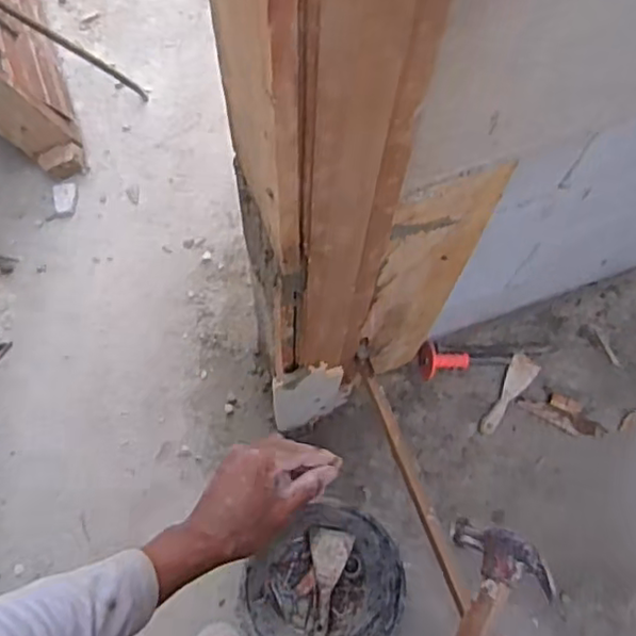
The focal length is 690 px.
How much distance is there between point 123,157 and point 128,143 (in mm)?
41

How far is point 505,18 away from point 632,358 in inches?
48.49

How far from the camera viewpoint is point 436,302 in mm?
1179

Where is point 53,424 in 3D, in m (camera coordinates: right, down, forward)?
(-0.569, 0.229, 1.474)

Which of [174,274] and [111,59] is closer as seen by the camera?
[174,274]

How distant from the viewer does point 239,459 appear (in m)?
0.596

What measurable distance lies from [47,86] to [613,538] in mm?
1684

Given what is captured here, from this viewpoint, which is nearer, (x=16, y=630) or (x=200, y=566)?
(x=16, y=630)

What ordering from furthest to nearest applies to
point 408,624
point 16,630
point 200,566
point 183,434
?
1. point 183,434
2. point 408,624
3. point 200,566
4. point 16,630

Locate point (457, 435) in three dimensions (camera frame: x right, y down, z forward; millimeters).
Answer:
(303, 255, 1521)

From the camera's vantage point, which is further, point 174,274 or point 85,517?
point 174,274

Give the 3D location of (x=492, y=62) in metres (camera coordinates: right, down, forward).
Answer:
(0.154, -0.225, 0.613)

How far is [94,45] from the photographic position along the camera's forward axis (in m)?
1.796

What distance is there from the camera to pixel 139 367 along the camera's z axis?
1522mm

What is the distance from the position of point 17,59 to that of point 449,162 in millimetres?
1415

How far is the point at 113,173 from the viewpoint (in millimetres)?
1691

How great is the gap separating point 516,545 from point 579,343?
3.521ft

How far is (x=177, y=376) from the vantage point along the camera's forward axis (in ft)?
4.975

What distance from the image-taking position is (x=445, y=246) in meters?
0.950

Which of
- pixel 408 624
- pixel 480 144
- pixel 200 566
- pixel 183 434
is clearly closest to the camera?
pixel 200 566

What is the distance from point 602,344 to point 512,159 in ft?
3.131

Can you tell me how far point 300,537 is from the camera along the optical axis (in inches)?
54.55

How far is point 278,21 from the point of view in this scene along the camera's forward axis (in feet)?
1.343
